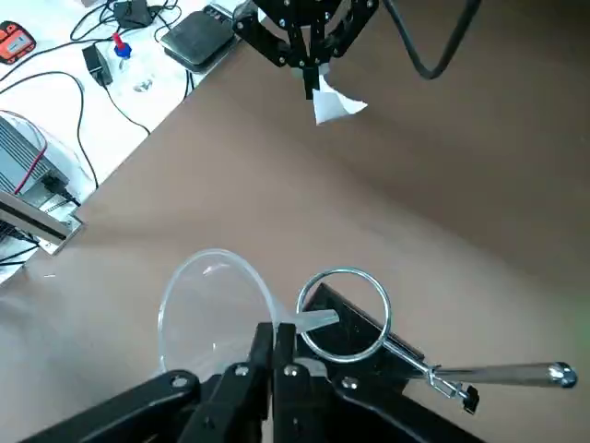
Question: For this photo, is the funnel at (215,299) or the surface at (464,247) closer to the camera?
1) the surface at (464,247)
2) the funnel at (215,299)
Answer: 2) the funnel at (215,299)

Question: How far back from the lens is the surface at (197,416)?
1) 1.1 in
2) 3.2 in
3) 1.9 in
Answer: 2) 3.2 in

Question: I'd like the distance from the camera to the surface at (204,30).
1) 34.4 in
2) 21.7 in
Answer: 1) 34.4 in

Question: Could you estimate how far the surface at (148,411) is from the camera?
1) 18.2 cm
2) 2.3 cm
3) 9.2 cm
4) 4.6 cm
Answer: 3) 9.2 cm

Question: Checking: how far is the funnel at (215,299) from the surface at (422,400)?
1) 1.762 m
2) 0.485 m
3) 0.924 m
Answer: 2) 0.485 m

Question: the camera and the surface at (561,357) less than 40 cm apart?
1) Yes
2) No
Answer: 2) No

